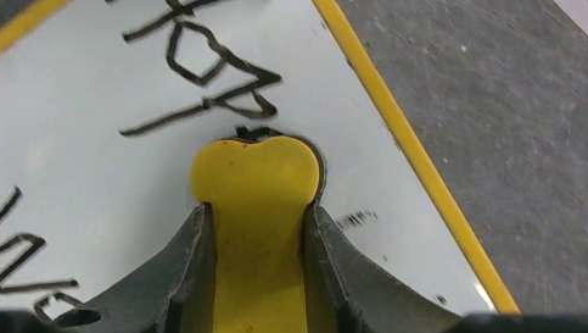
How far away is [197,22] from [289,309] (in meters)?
0.086

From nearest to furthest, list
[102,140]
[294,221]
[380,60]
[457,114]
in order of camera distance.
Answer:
1. [294,221]
2. [102,140]
3. [380,60]
4. [457,114]

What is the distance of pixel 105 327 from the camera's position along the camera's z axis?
6.7cm

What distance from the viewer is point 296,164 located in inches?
5.49

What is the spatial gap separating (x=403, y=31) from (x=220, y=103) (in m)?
0.265

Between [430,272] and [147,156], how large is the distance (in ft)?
0.305

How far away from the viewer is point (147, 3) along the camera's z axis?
15.4cm

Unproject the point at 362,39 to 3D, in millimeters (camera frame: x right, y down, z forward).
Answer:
(47, -88, 367)

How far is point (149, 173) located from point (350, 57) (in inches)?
2.79

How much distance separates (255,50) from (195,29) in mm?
19

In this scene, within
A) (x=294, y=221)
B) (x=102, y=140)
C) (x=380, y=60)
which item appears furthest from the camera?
(x=380, y=60)

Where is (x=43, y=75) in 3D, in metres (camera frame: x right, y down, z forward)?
(-0.079, -0.029, 0.161)

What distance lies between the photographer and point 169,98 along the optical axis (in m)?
0.159

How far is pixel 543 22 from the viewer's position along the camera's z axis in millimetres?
473

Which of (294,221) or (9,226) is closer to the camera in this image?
(294,221)

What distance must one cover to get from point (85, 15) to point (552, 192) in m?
0.391

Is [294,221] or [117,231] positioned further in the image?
[117,231]

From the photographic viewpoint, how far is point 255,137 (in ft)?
0.518

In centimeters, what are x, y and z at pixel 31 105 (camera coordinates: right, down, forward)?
(-8.4, -1.9, 16.3)

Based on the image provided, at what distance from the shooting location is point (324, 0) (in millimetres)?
150

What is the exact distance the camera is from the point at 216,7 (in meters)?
0.153

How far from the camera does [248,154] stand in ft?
0.457
